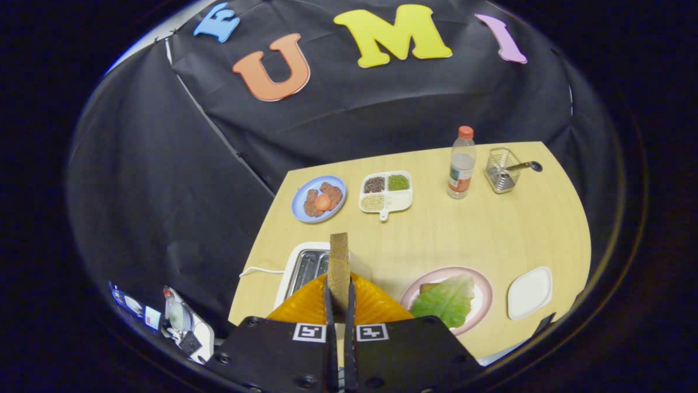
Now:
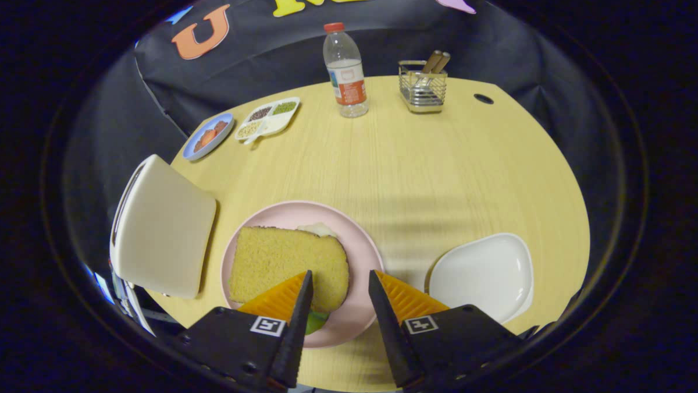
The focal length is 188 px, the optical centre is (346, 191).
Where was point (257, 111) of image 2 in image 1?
[368, 180]
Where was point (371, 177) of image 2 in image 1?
[480, 247]
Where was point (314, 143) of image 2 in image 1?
[439, 222]
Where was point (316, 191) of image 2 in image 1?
[450, 258]
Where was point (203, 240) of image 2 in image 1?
hidden
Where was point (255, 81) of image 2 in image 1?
[344, 139]
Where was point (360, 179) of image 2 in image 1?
[474, 249]
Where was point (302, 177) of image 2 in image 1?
[438, 249]
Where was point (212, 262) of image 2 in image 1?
hidden
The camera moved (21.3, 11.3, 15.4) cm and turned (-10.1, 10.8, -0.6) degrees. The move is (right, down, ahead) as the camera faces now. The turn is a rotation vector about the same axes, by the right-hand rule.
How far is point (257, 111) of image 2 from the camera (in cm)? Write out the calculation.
Match in image 1: (368, 180)
Lens distortion: too large to triangulate
Depth by eye ≈ 44.1 cm
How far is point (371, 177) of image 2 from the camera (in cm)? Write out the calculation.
Match in image 1: (480, 247)
Lens distortion: too large to triangulate
Depth by eye ≈ 27.1 cm
